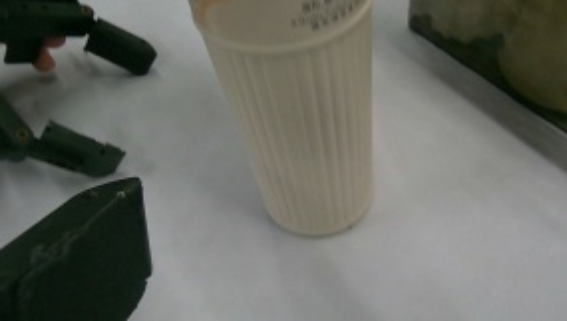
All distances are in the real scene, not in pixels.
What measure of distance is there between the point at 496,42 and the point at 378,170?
0.095 m

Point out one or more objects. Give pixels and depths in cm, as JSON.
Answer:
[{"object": "basket wall", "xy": [538, 66], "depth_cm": 20.9}]

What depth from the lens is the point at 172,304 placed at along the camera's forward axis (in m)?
0.201

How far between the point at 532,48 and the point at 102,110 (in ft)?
0.835

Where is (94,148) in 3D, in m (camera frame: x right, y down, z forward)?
(-0.097, -0.006, 0.232)

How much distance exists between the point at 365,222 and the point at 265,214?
1.98 inches

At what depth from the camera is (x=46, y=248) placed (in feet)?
0.209

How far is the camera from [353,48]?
0.137 m

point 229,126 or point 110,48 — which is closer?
point 229,126

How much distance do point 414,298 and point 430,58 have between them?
15.4 centimetres

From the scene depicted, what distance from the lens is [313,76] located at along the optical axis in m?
0.137

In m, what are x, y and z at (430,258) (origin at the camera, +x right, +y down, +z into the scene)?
(0.067, 0.044, 0.191)

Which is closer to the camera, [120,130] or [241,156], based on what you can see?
[241,156]

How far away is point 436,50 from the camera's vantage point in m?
0.270

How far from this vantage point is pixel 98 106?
11.47 inches

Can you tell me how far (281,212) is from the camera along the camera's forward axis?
20.1cm

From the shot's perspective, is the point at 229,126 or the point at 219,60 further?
the point at 229,126

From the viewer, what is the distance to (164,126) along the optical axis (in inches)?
10.66
